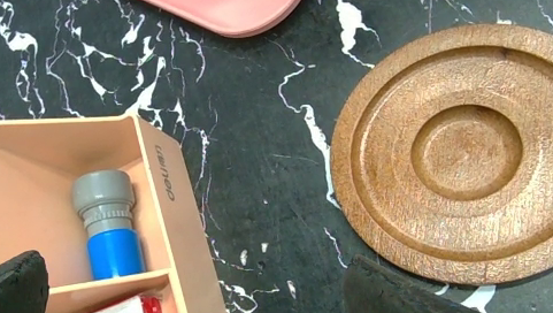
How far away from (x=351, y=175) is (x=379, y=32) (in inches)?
2.91

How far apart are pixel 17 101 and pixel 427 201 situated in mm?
277

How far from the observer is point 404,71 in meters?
0.235

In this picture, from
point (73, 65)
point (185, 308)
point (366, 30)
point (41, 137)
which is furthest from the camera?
point (73, 65)

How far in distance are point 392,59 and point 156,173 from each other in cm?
11.9

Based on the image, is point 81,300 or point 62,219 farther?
point 62,219

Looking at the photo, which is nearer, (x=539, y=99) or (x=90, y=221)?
(x=539, y=99)

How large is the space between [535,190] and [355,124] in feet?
0.245

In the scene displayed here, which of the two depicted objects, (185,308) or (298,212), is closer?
(185,308)

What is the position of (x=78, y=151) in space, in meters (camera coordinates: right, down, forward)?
(-0.102, -0.003, 0.247)

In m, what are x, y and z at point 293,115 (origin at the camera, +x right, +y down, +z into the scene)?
(0.008, -0.020, 0.257)

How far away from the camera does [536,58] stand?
8.58 inches

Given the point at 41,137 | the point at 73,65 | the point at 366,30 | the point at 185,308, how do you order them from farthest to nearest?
the point at 73,65 → the point at 366,30 → the point at 41,137 → the point at 185,308

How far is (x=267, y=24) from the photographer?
0.874 ft

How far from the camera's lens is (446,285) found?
21.0 cm

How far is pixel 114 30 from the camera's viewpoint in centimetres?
31.9

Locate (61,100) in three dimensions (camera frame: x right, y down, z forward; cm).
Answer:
(-14.3, -3.8, 31.9)

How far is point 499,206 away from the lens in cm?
20.8

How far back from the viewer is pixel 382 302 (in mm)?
122

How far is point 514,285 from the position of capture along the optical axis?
203 mm

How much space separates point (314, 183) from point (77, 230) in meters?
0.125

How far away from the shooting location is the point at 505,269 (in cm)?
19.9
